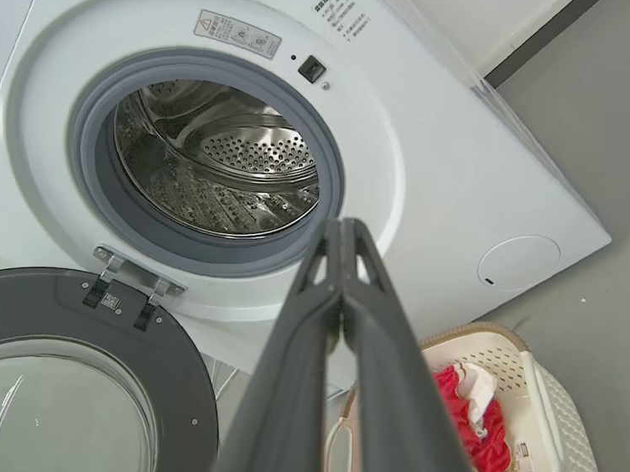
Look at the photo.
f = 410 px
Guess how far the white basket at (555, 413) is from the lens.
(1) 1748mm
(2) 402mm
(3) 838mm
(2) 402mm
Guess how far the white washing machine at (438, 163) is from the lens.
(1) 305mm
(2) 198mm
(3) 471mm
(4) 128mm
(3) 471mm
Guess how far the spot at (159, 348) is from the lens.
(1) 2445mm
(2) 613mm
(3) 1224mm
(2) 613mm
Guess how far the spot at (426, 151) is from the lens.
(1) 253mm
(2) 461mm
(2) 461mm
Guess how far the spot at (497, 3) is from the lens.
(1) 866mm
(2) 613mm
(1) 866mm
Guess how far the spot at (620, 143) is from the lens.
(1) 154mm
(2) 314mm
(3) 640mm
(3) 640mm
